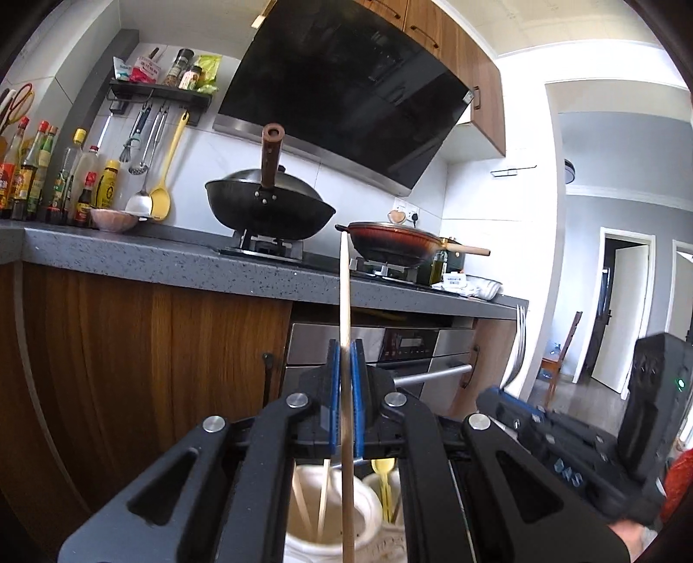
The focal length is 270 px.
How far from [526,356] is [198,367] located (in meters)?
1.187

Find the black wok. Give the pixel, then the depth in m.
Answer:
(269,208), 0.544 m

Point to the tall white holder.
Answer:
(329, 520)

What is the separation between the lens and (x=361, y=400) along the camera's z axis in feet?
0.259

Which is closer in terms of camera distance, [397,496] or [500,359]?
[397,496]

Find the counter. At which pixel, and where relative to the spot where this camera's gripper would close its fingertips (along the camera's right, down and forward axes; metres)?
(173, 260), offset (-0.210, -0.064, 0.152)

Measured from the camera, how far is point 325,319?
18.30 inches

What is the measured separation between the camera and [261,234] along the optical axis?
0.611 metres

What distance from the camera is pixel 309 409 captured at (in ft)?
0.250

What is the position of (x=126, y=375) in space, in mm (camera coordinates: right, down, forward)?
(-318, 134, 278)

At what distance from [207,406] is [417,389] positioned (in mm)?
500

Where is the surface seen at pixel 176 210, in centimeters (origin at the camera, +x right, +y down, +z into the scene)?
(-55.3, -24.4, 73.2)

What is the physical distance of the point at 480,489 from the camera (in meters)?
0.045

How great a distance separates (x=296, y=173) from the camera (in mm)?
947

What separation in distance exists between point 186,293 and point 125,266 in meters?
0.097

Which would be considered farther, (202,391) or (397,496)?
(202,391)

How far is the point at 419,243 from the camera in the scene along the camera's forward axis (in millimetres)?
793

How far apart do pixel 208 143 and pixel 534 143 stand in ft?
4.688

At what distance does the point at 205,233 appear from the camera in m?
0.783

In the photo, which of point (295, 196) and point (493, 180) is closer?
point (295, 196)
